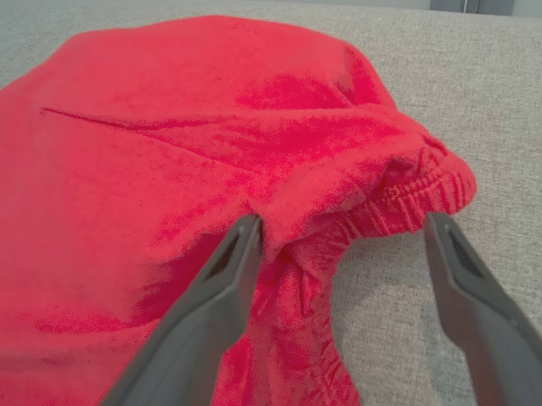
Seen from the camera, of the surface at 108,134 and the surface at 234,278 the further one is the surface at 108,134.
Between the garment at 130,186 and the surface at 26,28, the lens is nearest to the garment at 130,186.
Of the surface at 452,141 and the surface at 97,101, the lower depth value goes to the surface at 97,101.
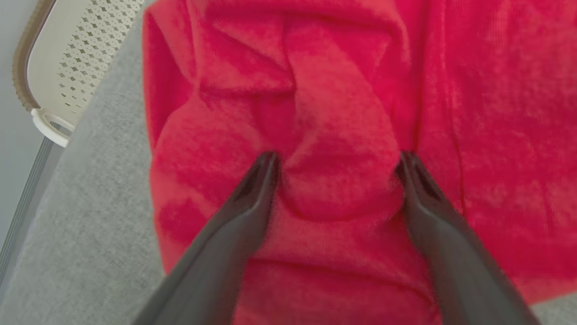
Seen from the camera, of the cream perforated basket at 91,14 and the surface at 119,318 the further one is the cream perforated basket at 91,14.
Between the surface at 51,214 and the surface at 344,286, the lens is nearest to the surface at 344,286.
Of the surface at 427,220 and the surface at 266,129, the lower depth value goes to the surface at 427,220.
